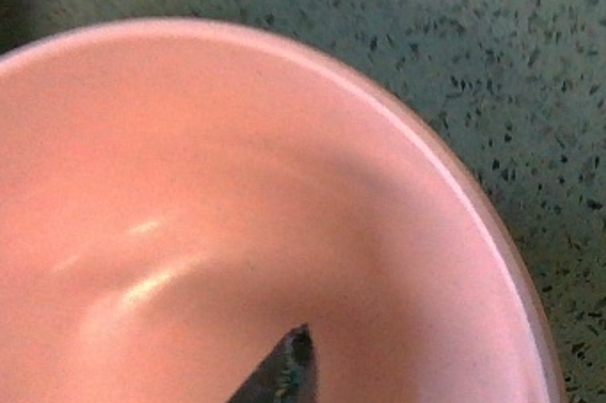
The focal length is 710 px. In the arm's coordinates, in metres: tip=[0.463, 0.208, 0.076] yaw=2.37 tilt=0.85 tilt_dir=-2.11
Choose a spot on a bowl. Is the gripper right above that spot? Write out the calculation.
Bowl: pixel (70, 254)
Spot straight below the gripper: (491, 361)
Offset right in the image ≈ -0.090 m
Offset up in the image ≈ 0.022 m
Image right, in the arm's axes = (cos(yaw), sin(yaw)) = (cos(2.37), sin(2.37)) = (-0.717, 0.697)
Image up, in the arm's axes = (-sin(yaw), cos(yaw)) = (-0.697, -0.717)
Move = offset right × image right + offset up × image up = -0.090 × (-0.717, 0.697) + 0.022 × (-0.697, -0.717) = (0.049, -0.079) m
New position = tip + move = (0.463, 0.208) + (0.049, -0.079) = (0.512, 0.129) m
Length of the move = √(0.049² + (-0.079)²) = 0.093 m
Lined up (within 0.02 m)? 0.093 ≥ 0.02, so no
